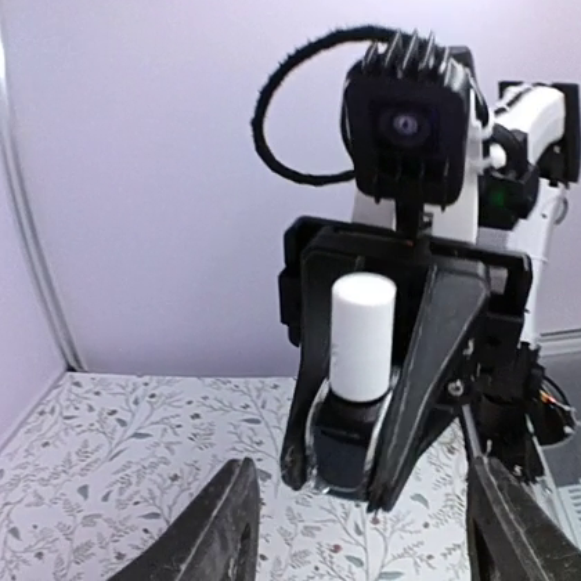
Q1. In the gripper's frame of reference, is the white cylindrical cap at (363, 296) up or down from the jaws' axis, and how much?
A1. 2.7 centimeters up

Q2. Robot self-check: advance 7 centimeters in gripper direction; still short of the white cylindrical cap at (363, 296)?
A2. no

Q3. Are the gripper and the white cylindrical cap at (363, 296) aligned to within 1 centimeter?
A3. no

